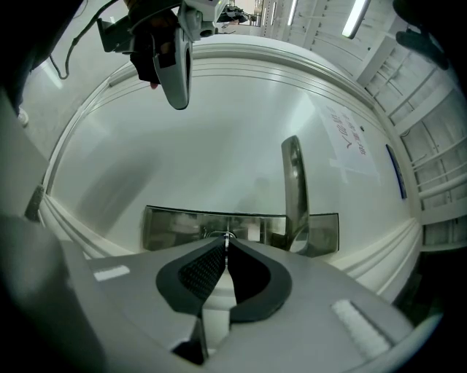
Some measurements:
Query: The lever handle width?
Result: 21 mm.
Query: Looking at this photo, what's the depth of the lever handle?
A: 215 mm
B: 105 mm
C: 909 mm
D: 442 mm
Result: B
